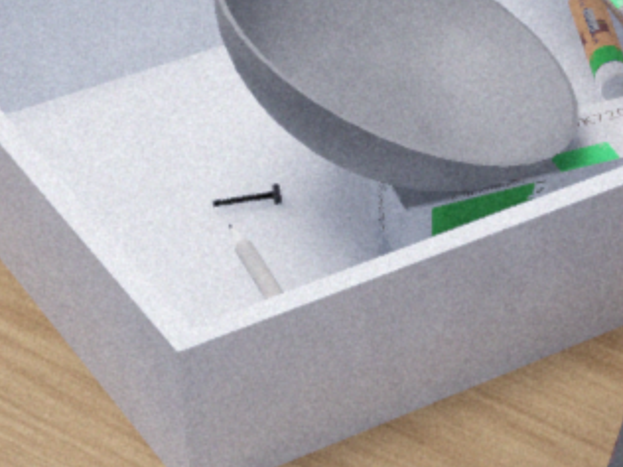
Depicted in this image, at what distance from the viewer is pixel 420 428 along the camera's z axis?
973mm

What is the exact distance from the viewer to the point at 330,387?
3.119 ft

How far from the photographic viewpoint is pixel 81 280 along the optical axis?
0.980m

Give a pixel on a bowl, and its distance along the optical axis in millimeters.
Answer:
(387, 60), 1097 millimeters

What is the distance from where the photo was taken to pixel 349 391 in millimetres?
957

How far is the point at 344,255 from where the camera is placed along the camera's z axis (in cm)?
106.5

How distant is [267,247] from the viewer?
3.520 ft

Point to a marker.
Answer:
(600,40)

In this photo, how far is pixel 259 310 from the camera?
91.9 centimetres
